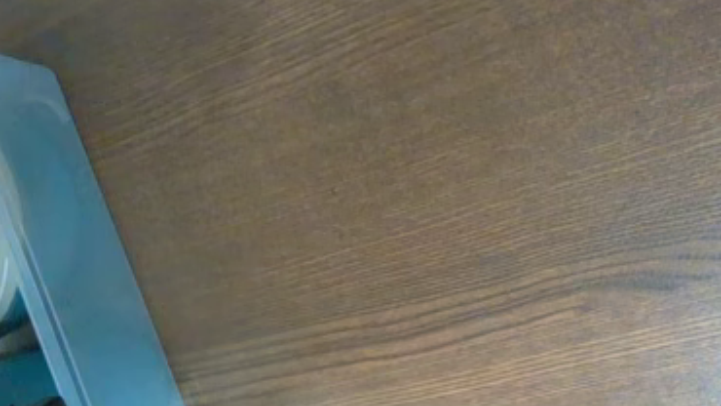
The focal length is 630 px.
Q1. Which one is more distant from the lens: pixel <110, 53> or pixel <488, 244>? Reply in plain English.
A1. Pixel <110, 53> is the farther one.

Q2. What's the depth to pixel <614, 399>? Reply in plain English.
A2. 335 mm or so.

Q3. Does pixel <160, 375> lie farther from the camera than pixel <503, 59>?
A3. Yes.

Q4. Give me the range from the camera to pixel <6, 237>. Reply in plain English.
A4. Depth: 329 mm.

